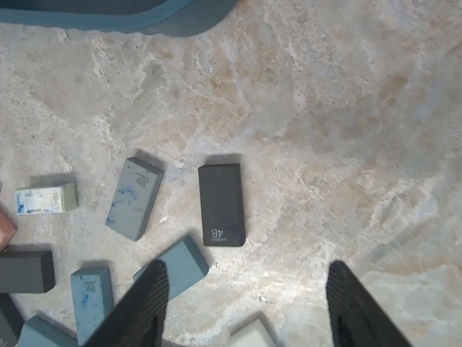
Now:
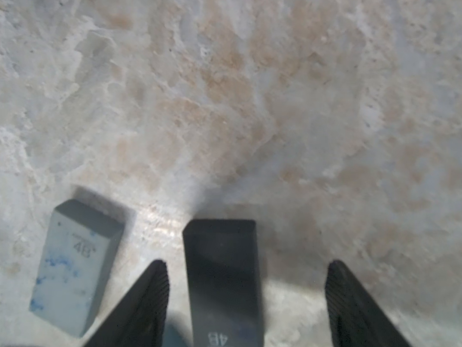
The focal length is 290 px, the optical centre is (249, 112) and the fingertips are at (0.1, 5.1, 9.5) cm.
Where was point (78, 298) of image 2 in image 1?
[136, 214]
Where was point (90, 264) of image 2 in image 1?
[145, 191]
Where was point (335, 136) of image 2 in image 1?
[281, 112]
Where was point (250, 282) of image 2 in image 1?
[237, 198]
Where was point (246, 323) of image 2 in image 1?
[234, 221]
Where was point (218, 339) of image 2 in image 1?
[217, 233]
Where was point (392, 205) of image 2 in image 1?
[314, 150]
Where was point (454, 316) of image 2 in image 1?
[354, 217]
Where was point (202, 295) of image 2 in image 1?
[208, 206]
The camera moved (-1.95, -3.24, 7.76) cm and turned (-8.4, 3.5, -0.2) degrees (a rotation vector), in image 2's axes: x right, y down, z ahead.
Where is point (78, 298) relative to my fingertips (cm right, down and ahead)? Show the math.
Same point in image 1: (136, 214)
Lens distortion: small
With the camera's turn undone = (136, 214) rotated by (8.4, -3.5, 0.2) degrees = (120, 170)
Parallax in y = 170 − 298 = -128 px
Pixels from centre = 170 − 112 = 58 px
Depth = (focal length × move down − pixels from centre × move ahead) ÷ parallax = (290 × (-3.24) − 58 × 7.76) ÷ (-128) = (-939.6 − 450.08) ÷ (-128) = -1389.68 ÷ (-128) = 10.9 cm
Right of the camera ≈ -6.4 cm
Down from the camera ≈ 6.5 cm
Offset = (right, down, depth) − fingertips = (-6.4, 6.5, 10.9) − (0.1, 5.1, 9.5) = (-6.5, 1.4, 1.4) cm
Between the fingers? no
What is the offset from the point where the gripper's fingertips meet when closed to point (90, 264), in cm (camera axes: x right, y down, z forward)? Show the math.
Same point in image 1: (145, 191)
Lens distortion: small
With the camera's turn undone = (145, 191) rotated by (8.4, -3.5, 0.2) degrees = (128, 148)
Parallax in y = 148 − 264 = -116 px
Pixels from centre = 148 − 112 = 36 px
Depth = (focal length × move down − pixels from centre × move ahead) ÷ parallax = (290 × (-3.24) − 36 × 7.76) ÷ (-116) = (-939.6 − 279.36) ÷ (-116) = -1218.96 ÷ (-116) = 10.5 cm
Right of the camera ≈ -5.7 cm
Down from the camera ≈ 5.1 cm
Offset = (right, down, depth) − fingertips = (-5.7, 5.1, 10.5) − (0.1, 5.1, 9.5) = (-5.8, 0.0, 1.0) cm
Between the fingers? no
